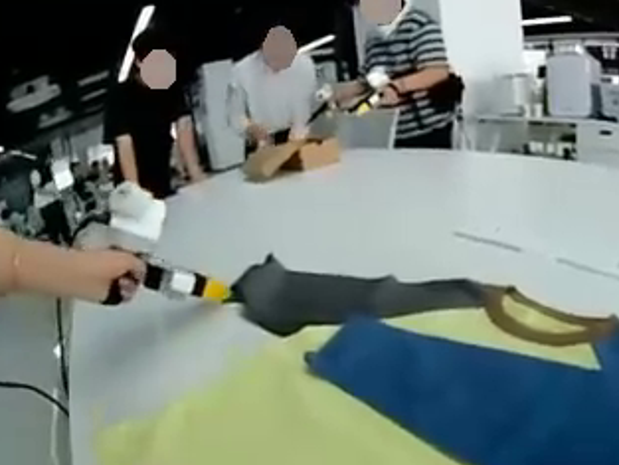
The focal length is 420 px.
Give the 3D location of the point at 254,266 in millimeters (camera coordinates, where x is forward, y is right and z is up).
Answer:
(609, -82, -47)

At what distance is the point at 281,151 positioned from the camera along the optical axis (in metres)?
1.51

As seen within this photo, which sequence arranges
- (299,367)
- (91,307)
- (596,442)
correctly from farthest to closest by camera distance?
(91,307) > (299,367) > (596,442)

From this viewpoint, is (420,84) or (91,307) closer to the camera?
(91,307)

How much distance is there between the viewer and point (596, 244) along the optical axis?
17.94 inches

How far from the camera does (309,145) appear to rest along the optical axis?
1459 mm

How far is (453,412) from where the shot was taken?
0.848 ft

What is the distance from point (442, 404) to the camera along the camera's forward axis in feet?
0.88

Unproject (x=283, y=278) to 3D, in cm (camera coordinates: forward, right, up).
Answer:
(57.0, -3.6, -6.1)

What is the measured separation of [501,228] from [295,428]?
17.09 inches

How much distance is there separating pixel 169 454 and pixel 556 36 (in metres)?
6.06

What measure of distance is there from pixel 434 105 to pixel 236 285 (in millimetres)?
1337

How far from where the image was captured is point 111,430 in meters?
0.34

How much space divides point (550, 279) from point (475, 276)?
0.09 m

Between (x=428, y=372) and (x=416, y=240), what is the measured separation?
0.31 meters

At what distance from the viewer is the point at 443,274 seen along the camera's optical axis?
47.2 cm

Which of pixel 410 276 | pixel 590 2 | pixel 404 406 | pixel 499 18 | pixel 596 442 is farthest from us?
pixel 590 2

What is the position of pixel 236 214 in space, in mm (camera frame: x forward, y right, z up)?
(1020, -181, 46)

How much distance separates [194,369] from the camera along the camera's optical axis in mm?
407

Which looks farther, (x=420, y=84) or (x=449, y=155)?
(x=420, y=84)

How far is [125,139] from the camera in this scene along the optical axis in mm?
1567

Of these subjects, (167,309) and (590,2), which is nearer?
(167,309)

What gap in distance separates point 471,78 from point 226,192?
210.2 centimetres
